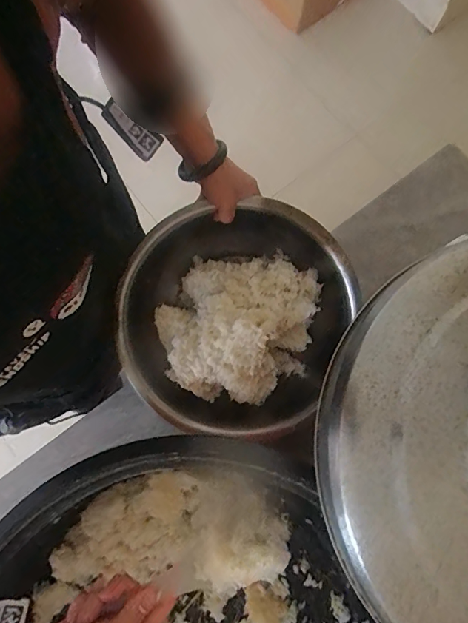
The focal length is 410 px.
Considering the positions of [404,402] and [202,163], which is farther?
[202,163]

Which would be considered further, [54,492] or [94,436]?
[94,436]

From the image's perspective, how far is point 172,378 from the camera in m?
0.607

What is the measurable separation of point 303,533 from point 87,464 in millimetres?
311

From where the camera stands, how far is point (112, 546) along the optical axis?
1.601 feet

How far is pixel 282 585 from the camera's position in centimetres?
51.7

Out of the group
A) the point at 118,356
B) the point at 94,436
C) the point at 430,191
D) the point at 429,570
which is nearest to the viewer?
the point at 429,570

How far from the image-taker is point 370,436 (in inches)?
14.06

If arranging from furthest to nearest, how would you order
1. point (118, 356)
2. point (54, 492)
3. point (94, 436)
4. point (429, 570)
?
point (94, 436)
point (118, 356)
point (54, 492)
point (429, 570)

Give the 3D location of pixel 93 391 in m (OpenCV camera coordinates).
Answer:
(-0.191, 0.108, 0.559)

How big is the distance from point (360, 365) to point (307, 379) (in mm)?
326

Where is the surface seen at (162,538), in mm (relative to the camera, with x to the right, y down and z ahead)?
(-87, 276, 501)

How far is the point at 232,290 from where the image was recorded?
1.963 feet

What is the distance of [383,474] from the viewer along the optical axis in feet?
1.137

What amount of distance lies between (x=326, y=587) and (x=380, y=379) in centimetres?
33.1

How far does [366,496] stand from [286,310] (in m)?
0.305

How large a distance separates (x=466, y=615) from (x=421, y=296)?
25.9 centimetres

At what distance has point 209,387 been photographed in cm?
62.3

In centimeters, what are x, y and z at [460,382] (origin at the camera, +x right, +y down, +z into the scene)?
(19.6, 6.2, 35.6)

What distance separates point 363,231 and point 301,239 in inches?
7.51

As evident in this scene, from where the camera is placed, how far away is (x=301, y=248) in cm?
68.3

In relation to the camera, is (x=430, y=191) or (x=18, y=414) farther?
(x=430, y=191)

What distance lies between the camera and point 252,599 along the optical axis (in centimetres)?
50.7
